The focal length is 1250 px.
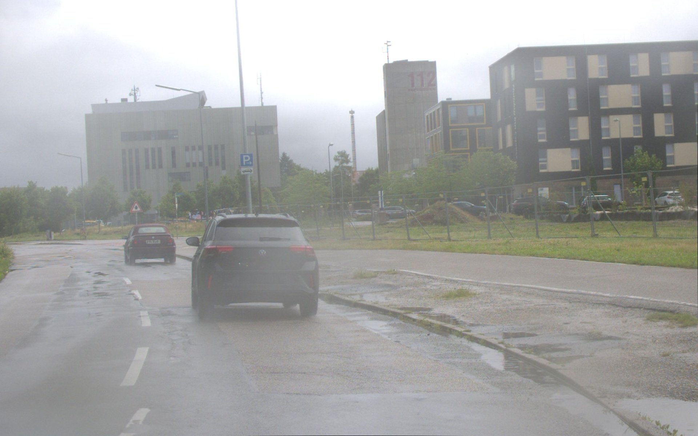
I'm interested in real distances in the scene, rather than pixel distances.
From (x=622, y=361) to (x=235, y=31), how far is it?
93.9 feet

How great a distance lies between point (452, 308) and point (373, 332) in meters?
3.47

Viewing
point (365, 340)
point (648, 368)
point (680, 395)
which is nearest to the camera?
point (680, 395)

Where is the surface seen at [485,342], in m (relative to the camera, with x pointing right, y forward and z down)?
(1.61, 14.44, 1.48)

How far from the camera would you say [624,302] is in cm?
1744

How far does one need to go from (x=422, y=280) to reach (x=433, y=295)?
4236 mm

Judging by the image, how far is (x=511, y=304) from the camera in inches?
751

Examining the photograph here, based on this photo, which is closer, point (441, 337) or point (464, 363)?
point (464, 363)

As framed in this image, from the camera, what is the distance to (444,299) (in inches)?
825

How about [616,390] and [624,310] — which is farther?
[624,310]

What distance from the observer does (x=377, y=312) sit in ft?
66.1

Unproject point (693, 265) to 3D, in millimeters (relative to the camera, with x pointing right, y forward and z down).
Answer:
(6102, 21929, 912)

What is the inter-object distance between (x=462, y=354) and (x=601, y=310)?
437 centimetres

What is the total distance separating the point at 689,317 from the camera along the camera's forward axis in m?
15.1

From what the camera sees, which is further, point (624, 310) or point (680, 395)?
point (624, 310)

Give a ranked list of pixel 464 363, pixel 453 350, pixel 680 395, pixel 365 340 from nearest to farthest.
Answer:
1. pixel 680 395
2. pixel 464 363
3. pixel 453 350
4. pixel 365 340

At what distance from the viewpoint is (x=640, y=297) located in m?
17.6

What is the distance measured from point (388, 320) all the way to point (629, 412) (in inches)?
338

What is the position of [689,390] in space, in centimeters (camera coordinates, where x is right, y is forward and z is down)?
(275, 999, 141)

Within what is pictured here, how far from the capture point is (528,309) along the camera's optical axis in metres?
18.2

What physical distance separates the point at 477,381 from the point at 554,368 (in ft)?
3.07

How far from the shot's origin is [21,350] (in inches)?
585

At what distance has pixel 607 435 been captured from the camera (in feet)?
27.9
